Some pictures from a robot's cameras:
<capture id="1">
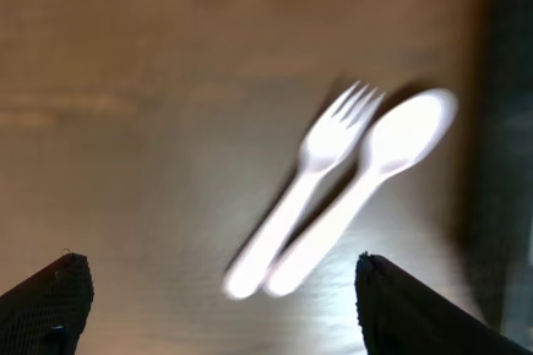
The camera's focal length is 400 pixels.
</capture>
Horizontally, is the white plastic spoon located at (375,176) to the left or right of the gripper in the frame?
right
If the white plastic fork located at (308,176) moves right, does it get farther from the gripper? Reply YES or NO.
YES.
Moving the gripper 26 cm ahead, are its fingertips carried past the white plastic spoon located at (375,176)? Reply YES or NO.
YES.
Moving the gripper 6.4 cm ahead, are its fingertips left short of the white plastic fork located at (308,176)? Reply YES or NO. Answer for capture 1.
YES.
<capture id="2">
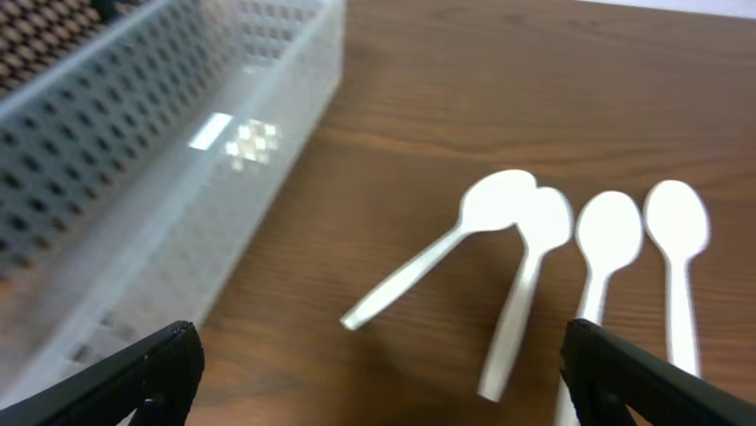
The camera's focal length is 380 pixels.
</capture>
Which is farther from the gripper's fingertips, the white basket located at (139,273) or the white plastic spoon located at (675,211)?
white plastic spoon
